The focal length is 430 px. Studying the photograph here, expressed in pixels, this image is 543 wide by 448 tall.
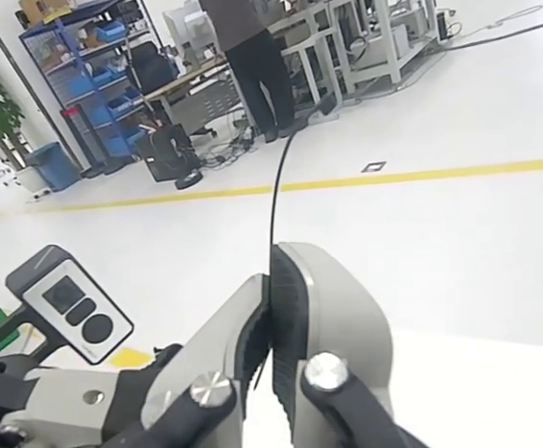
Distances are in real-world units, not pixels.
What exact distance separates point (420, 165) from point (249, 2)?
6.005 feet

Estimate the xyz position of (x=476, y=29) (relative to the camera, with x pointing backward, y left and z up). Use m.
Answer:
(-4.143, -1.866, 1.740)

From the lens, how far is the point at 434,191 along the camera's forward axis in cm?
206.5

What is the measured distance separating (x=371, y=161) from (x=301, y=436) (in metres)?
2.647

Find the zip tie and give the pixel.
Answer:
(272, 211)

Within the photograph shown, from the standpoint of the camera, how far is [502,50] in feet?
11.406

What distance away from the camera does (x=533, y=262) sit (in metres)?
1.422

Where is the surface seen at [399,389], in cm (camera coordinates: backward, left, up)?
(-38.2, -11.9, -15.5)

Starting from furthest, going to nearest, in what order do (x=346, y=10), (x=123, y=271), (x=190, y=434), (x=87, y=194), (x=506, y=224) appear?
(x=87, y=194) → (x=346, y=10) → (x=123, y=271) → (x=506, y=224) → (x=190, y=434)

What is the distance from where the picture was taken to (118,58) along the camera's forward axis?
4674 millimetres

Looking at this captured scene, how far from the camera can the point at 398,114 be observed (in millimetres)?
3146

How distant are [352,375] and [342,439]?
0.043 feet

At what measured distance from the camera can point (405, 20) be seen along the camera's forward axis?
154.19 inches

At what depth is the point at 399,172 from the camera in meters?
2.385

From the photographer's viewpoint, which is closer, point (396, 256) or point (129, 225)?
point (396, 256)

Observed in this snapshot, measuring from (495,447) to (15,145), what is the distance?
18.684ft

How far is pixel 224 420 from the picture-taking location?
0.076 meters

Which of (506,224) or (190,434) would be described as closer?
(190,434)
